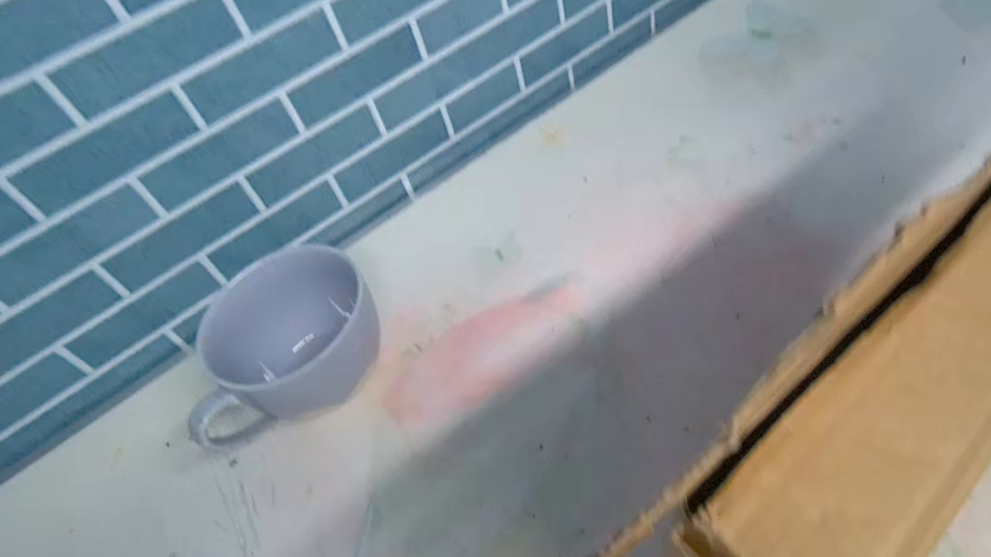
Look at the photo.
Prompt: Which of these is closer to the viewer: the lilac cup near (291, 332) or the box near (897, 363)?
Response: The box is nearer the lens.

